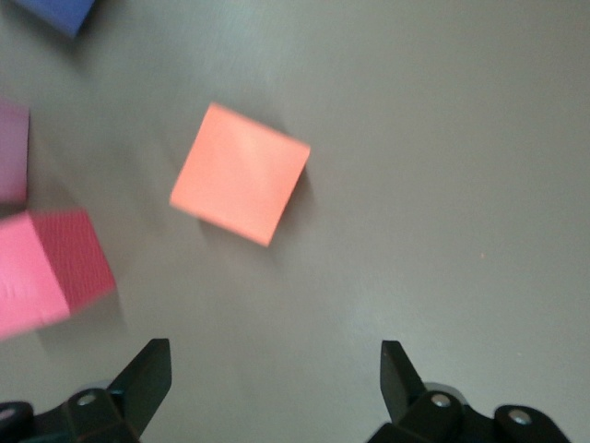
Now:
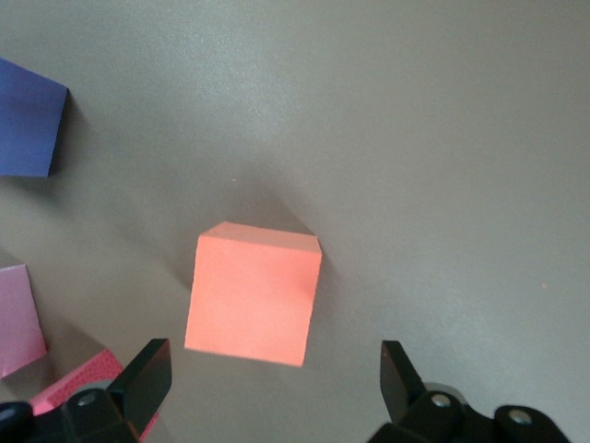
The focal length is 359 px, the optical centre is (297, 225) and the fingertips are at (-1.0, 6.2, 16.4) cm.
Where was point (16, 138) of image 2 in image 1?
out of view
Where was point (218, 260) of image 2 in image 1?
[221, 134]
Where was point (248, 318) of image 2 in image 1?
[232, 190]
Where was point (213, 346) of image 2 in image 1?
[195, 206]
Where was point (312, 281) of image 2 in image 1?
[294, 177]
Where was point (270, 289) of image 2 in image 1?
[257, 171]
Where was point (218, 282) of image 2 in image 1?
[215, 152]
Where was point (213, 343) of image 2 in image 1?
[195, 204]
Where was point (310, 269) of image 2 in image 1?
[294, 166]
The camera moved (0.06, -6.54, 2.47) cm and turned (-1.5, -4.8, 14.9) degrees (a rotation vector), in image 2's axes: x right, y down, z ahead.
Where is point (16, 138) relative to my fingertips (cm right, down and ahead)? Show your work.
Same point in image 1: out of view, so can't triangulate
Depth ~ 19.6 cm
Right of the camera ~ -15.6 cm
Down from the camera ~ -4.8 cm
From the fingertips = (right, down, depth) - fingertips = (-15.6, -4.8, 19.6) - (-1.0, 6.2, 16.4) = (-14.6, -11.0, 3.2) cm
Between the fingers? no
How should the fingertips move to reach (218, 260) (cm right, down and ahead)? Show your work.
Same point in image 1: (221, 134)
Lens distortion: small
Without the rotation = (221, 134) rotated by (1.5, 4.8, -14.9) degrees = (230, 144)
Parallax in y = 144 - 260 = -116 px
Pixels from centre = 144 - 225 = -81 px
Depth = (focal length * move down - pixels from centre * move ahead) / parallax = (359 * (-6.54) - (-81) * 2.47) / (-116) = (-2347.86 - (-200.07)) / (-116) = -2147.79 / (-116) = 18.5 cm
Right of the camera = (x - centre x) * depth / focal length = (218 - 297) * 18.5 / 359 = -4.1 cm
Down from the camera = (y - centre y) * depth / focal length = (260 - 225) * 18.5 / 359 = 1.8 cm
From the fingertips = (right, down, depth) - fingertips = (-4.1, 1.8, 18.5) - (-1.0, 6.2, 16.4) = (-3.1, -4.4, 2.1) cm
Between the fingers? no
